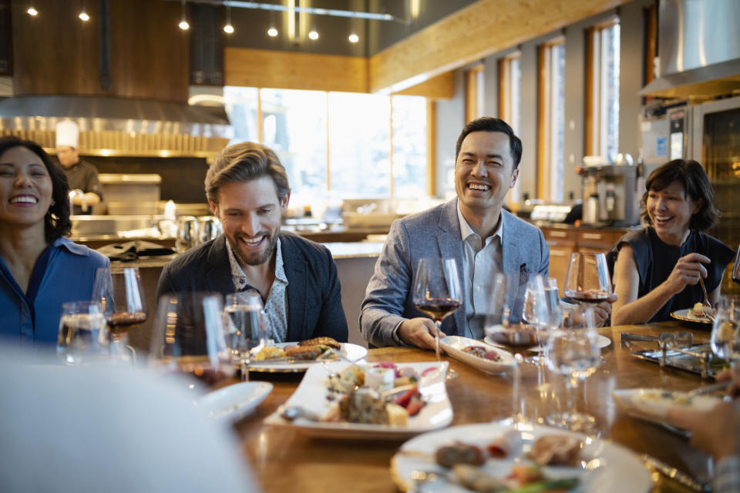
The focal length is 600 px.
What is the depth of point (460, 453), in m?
0.845
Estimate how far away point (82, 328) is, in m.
1.120
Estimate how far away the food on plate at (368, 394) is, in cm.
114.0
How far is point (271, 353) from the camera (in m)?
1.444
